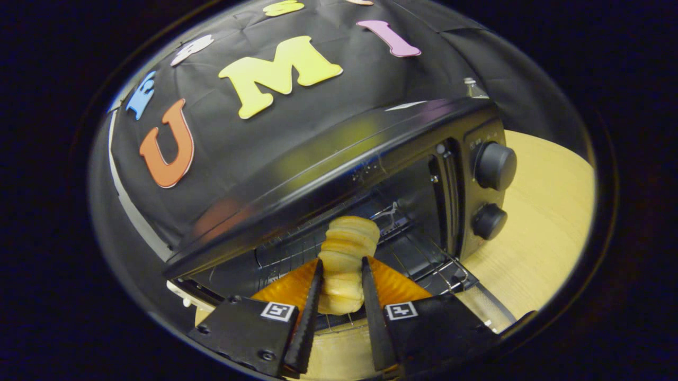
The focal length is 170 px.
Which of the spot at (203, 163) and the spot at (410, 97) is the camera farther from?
The spot at (410, 97).
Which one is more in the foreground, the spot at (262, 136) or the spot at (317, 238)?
The spot at (317, 238).
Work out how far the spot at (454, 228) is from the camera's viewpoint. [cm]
Around 10.5 centimetres.
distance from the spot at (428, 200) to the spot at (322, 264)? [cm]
Around 9.7 centimetres.
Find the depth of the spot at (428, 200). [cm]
Around 11.2 centimetres.
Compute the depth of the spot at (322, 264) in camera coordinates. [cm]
Around 12.1 centimetres.
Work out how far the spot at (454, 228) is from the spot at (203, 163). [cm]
Around 59.2 centimetres.
